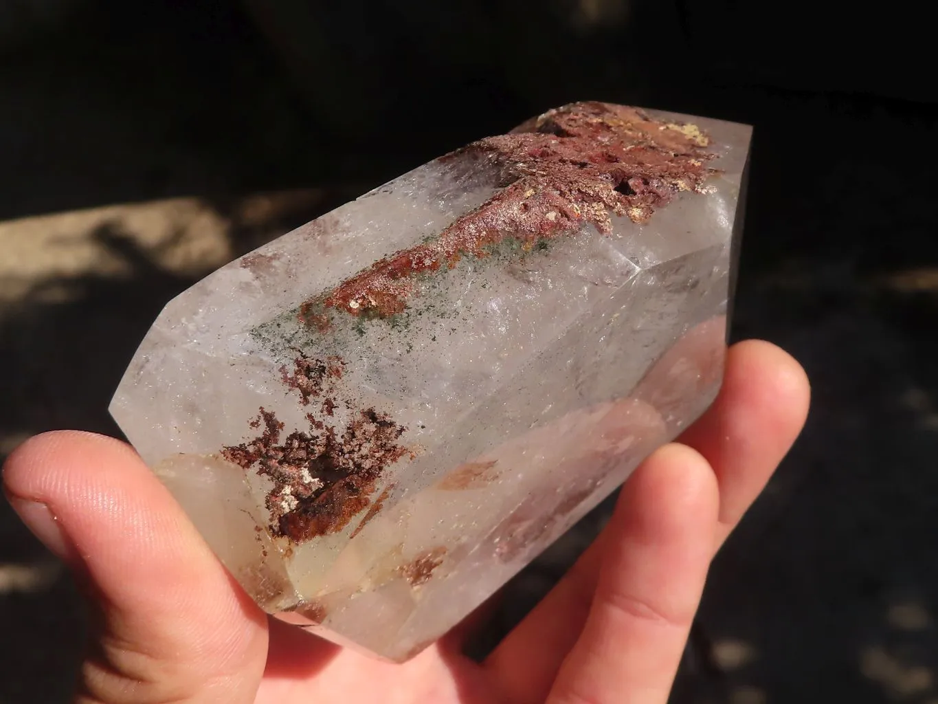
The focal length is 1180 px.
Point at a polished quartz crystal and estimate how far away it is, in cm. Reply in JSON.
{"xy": [444, 370], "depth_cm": 17.4}
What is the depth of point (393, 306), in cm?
17.4
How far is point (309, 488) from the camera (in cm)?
17.2
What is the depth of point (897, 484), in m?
0.254
